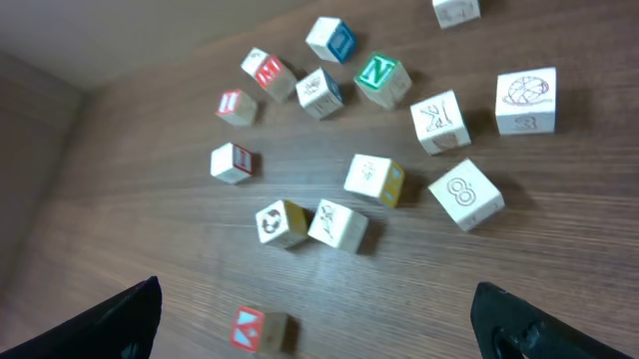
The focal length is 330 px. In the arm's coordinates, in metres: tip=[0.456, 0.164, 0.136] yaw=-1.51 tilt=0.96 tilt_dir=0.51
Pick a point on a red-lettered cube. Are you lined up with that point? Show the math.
Red-lettered cube: at (238, 106)
Spot straight below the gripper: (434, 308)
Error right in the picture ≈ -0.179 m
Error up in the picture ≈ 0.206 m
Picture right, in the arm's axes = (cos(yaw), sin(yaw)) = (cos(-1.51), sin(-1.51)) = (0.061, -0.998)
Picture up, in the arm's axes = (-sin(yaw), cos(yaw)) = (0.998, 0.061)
Move = error right × picture right + error up × picture up = -0.179 × (0.061, -0.998) + 0.206 × (0.998, 0.061) = (0.195, 0.191) m
Target = tip + move = (0.456, 0.164) + (0.195, 0.191) = (0.651, 0.355) m
Distance to move = √(0.195² + 0.191²) = 0.273 m
Lined up (within 0.02 m)? 0.273 ≥ 0.02, so no
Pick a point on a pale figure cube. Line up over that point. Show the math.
Pale figure cube: at (469, 197)
Spot straight below the gripper: (434, 308)
Error right in the picture ≈ 0.036 m
Error up in the picture ≈ 0.059 m
Picture right, in the arm's axes = (cos(yaw), sin(yaw)) = (cos(-1.51), sin(-1.51)) = (0.061, -0.998)
Picture up, in the arm's axes = (-sin(yaw), cos(yaw)) = (0.998, 0.061)
Move = error right × picture right + error up × picture up = 0.036 × (0.061, -0.998) + 0.059 × (0.998, 0.061) = (0.061, -0.032) m
Target = tip + move = (0.456, 0.164) + (0.061, -0.032) = (0.517, 0.132) m
Distance to move = √(0.061² + (-0.032)²) = 0.069 m
Lined up before the move (within 0.02 m)? 0.069 ≥ 0.02, so no
